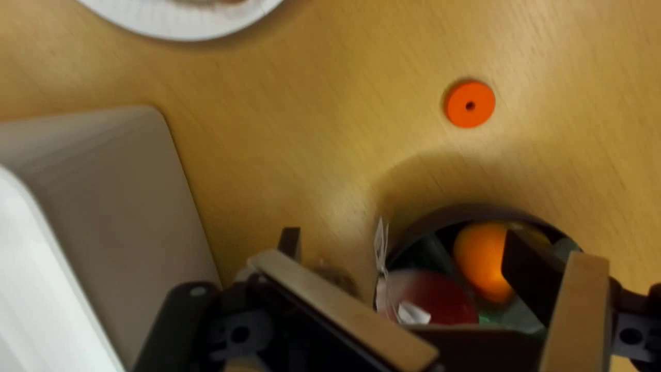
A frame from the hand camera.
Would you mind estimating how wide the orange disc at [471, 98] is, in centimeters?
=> Approximately 3.7 cm.
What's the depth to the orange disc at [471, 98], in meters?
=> Approximately 0.286 m.
